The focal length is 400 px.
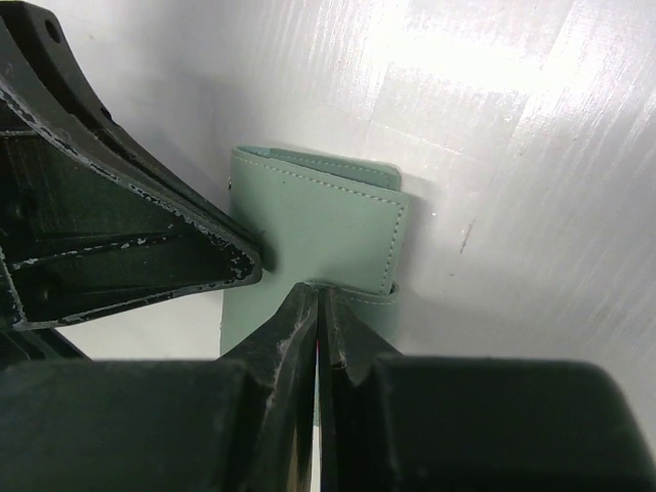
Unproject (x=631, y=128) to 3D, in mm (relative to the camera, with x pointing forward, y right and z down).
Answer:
(113, 86, -34)

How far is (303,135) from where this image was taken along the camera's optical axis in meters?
0.16

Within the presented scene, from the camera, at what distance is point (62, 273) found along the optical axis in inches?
5.30

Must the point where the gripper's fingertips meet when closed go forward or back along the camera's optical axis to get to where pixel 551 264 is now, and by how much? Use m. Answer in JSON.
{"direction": "back", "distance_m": 0.019}

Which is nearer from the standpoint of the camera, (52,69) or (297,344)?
(297,344)

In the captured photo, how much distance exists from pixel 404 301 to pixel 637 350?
0.07 m

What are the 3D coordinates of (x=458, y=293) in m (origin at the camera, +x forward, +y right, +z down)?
(0.146, 0.047, 0.017)

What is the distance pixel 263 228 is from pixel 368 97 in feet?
0.21

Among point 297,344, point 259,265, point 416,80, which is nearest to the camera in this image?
point 297,344

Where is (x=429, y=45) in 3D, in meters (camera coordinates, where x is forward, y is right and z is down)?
(0.131, 0.033, -0.067)

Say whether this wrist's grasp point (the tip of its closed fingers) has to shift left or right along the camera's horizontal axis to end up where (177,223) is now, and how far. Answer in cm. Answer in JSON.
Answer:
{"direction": "left", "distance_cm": 5.1}

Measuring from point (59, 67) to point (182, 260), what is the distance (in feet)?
0.26

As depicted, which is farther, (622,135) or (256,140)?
(256,140)

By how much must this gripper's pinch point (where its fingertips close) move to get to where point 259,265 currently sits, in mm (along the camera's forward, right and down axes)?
(6, -25, -11)

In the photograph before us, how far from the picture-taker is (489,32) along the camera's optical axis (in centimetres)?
12.2

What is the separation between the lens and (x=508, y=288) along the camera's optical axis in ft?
0.45

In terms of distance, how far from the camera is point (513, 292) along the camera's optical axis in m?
0.14

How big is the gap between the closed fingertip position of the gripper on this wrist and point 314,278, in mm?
9

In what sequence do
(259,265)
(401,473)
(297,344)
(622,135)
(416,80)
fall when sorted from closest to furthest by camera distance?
(401,473)
(297,344)
(622,135)
(416,80)
(259,265)

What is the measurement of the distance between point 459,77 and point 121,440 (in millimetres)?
135

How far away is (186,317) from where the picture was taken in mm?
214

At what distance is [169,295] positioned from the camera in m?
0.15

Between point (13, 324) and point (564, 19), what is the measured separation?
0.629 ft

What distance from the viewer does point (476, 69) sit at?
4.98 inches

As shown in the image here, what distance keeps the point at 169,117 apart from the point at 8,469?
18.6cm

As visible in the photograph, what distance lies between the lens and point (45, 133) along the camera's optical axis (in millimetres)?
112
